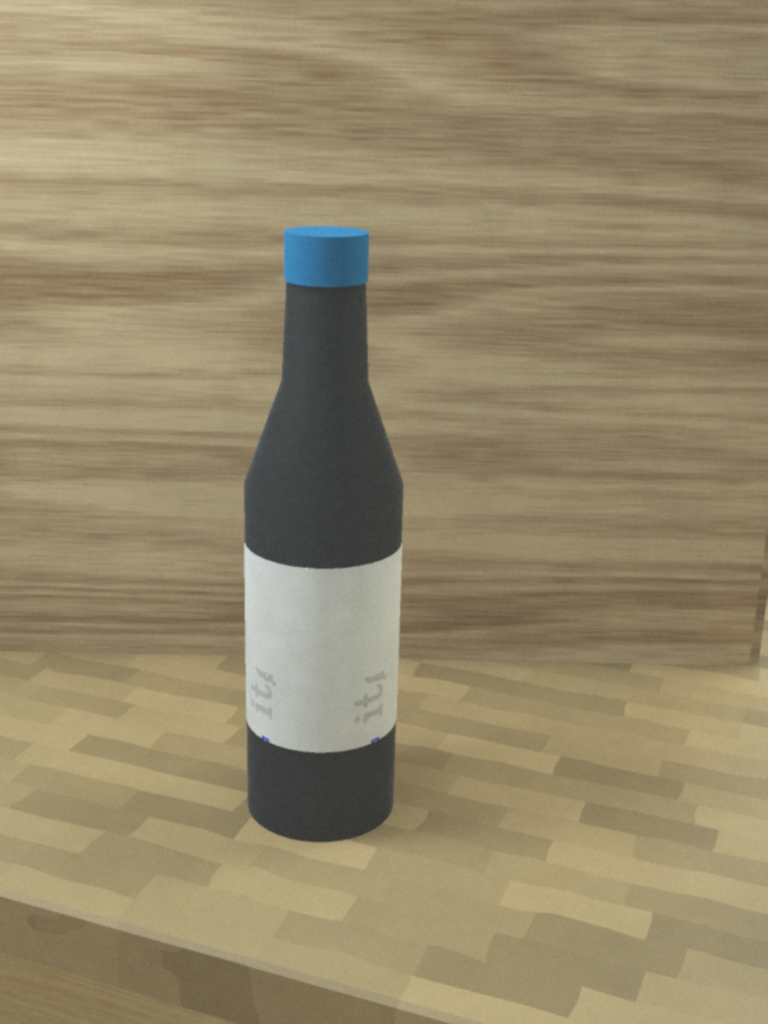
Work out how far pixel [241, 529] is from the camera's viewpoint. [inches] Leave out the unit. 24.8
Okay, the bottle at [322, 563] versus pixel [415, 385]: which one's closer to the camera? bottle at [322, 563]
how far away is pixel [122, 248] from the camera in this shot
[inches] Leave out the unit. 23.0
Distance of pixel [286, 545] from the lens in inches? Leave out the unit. 18.2
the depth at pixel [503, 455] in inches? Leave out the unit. 24.3
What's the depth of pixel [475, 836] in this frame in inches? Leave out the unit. 20.0
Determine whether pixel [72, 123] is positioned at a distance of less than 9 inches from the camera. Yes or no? no
